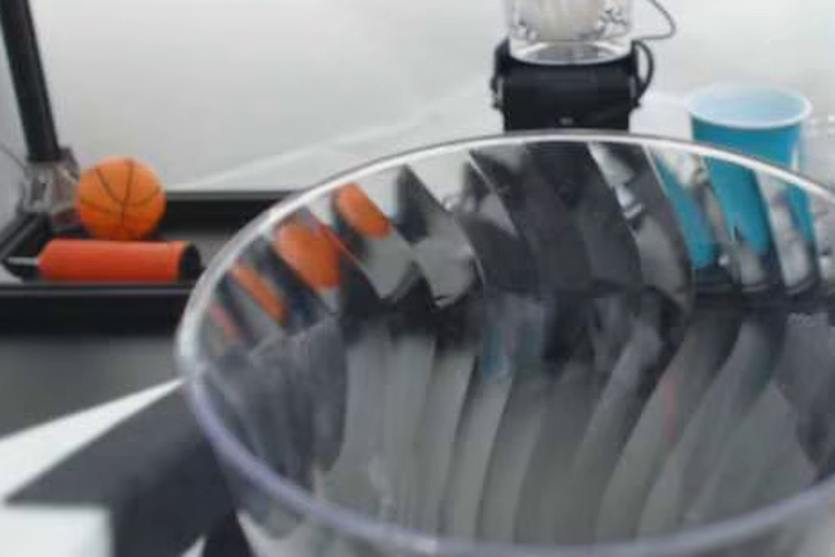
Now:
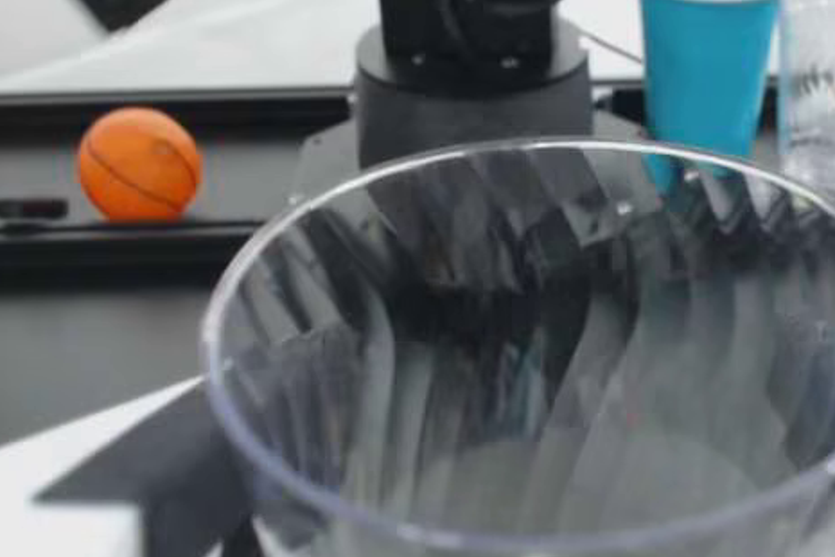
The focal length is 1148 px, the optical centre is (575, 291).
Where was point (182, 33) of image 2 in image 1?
[326, 151]
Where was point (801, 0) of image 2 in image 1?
[814, 129]
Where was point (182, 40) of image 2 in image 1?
[326, 157]
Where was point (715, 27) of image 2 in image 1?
[748, 148]
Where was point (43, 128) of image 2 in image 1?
[228, 220]
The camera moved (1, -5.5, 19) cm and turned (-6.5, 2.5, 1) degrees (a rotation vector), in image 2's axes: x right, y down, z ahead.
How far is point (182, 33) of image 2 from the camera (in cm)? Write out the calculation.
Match in image 1: (326, 151)
Lens distortion: small
With the camera's turn undone = (326, 151) rotated by (6.5, -2.5, -1) degrees = (264, 19)
Shift in x = 264 - 182 = 82 px
Pixels from centre = 264 - 575 = -311 px
Depth = (focal length * move right - pixels from centre * move ahead) / shift = (1148 * 1 - (-311) * 19) / 82 = (1148 - (-5909)) / 82 = 7057 / 82 = 86.1 cm
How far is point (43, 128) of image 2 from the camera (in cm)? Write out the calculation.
Match in image 1: (228, 220)
Lens distortion: small
With the camera's turn undone = (228, 220) rotated by (6.5, -2.5, -1) degrees = (165, 92)
Shift in x = 165 - 43 = 122 px
Pixels from centre = 165 - 575 = -410 px
Depth = (focal length * move right - pixels from centre * move ahead) / shift = (1148 * 1 - (-410) * 19) / 122 = (1148 - (-7790)) / 122 = 8938 / 122 = 73.3 cm
